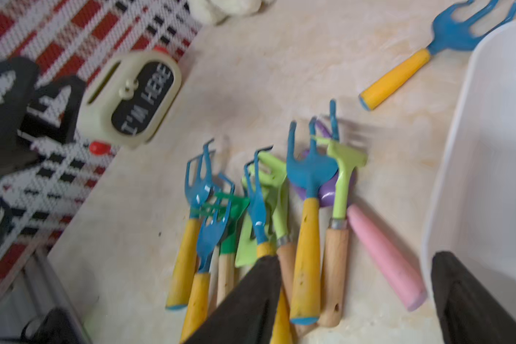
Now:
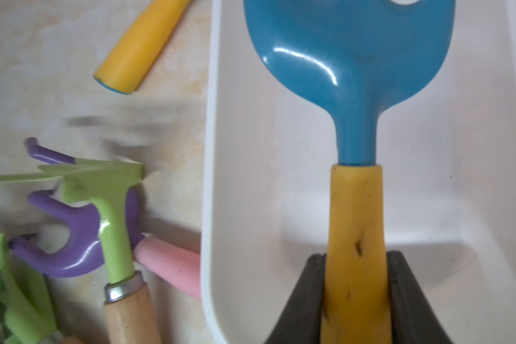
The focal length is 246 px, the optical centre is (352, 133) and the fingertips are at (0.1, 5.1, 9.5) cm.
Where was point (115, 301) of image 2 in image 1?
[334, 229]
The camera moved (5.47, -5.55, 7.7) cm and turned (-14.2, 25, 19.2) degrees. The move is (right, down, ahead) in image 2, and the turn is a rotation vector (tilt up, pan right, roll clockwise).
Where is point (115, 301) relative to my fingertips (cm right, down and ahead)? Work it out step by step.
In image 1: (334, 229)
Lens distortion: small
With the camera's turn undone = (334, 229) rotated by (14.2, -25, -19.2) degrees = (248, 189)
Shift in x = 248 - 115 = 133 px
Pixels from centre = 248 - 352 = -104 px
Depth = (focal length * move right - pixels from centre * move ahead) / shift = (246 * 5.47 - (-104) * 7.7) / 133 = (1345.62 - (-800.8)) / 133 = 2146.42 / 133 = 16.1 cm
Right of the camera ~ -15.5 cm
Down from the camera ~ 10.2 cm
Offset = (right, down, depth) - fingertips = (-15.5, 10.2, 16.1) - (0.1, 5.1, 9.5) = (-15.6, 5.1, 6.6) cm
Between the fingers? no
